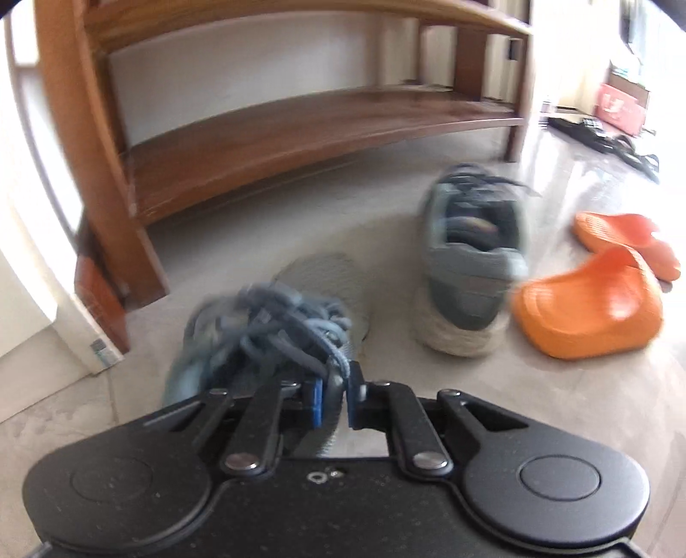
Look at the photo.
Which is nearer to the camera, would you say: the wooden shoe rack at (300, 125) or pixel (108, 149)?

pixel (108, 149)

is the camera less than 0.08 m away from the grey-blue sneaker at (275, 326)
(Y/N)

N

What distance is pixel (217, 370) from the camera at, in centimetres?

13.0 cm

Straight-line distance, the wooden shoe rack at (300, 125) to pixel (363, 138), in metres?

0.094 m

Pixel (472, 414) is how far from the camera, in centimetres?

8.2 cm

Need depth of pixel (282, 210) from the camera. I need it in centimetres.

39.3 cm

